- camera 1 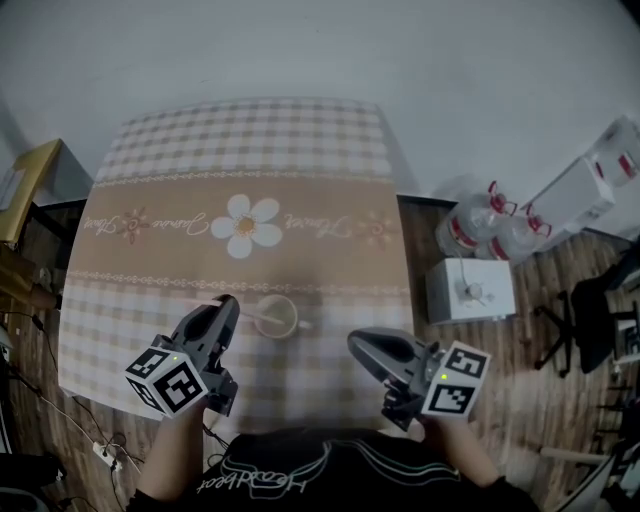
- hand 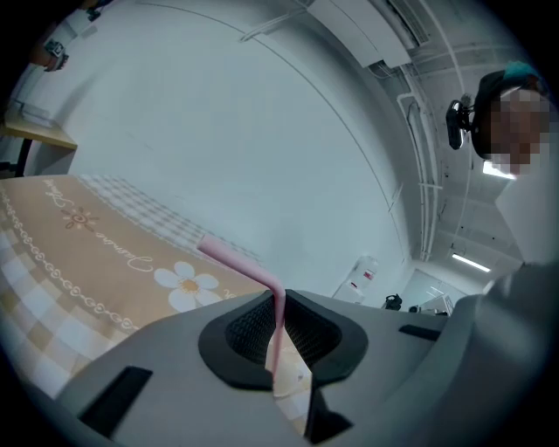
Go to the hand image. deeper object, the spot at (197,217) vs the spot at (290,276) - The spot at (290,276).
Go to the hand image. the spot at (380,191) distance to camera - 56.8 inches.
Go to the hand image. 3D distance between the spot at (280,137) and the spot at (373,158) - 47.1 inches.
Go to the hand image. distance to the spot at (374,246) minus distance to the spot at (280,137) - 34.0 inches.
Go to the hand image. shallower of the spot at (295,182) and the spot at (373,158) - The spot at (295,182).
